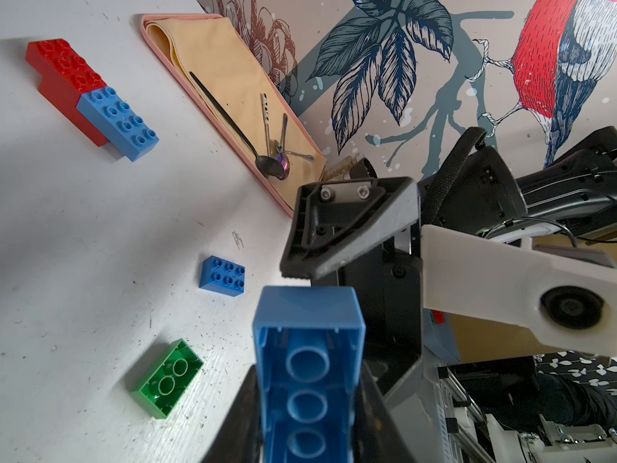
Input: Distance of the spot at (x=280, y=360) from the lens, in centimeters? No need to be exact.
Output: 8 centimeters from the camera.
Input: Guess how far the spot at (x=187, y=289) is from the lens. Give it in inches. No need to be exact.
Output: Roughly 11 inches.
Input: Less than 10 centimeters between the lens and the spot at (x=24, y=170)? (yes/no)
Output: No.
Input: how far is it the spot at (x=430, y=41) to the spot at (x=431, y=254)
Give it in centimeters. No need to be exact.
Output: Around 56 centimeters.
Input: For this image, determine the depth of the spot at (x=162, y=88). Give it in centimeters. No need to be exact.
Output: Approximately 36 centimeters.
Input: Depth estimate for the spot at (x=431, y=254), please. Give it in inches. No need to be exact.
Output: Somewhere near 6 inches.
